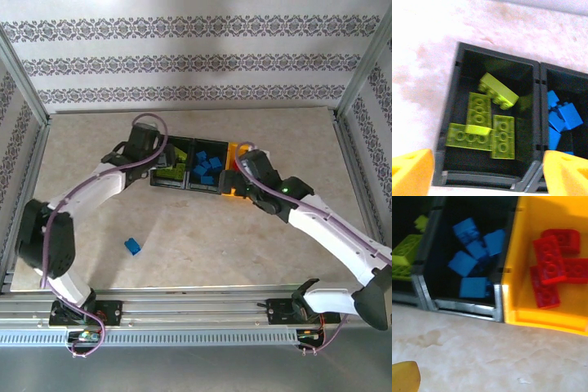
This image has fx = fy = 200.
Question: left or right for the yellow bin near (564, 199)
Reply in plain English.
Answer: Right.

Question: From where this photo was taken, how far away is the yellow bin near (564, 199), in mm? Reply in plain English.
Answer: Approximately 260 millimetres.

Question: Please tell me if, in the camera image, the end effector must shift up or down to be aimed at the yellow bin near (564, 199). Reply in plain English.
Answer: The gripper should go up.

